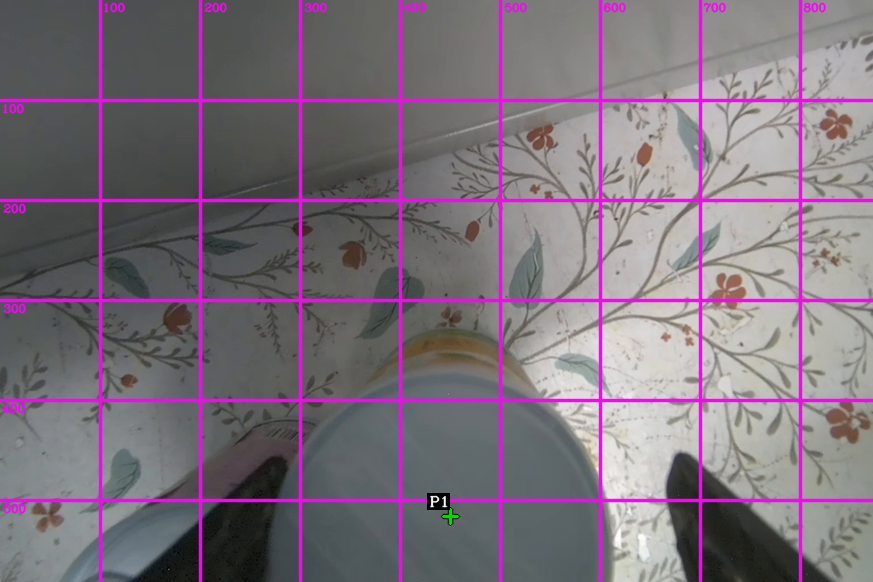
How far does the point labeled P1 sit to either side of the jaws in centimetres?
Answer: 0.5 cm to the left
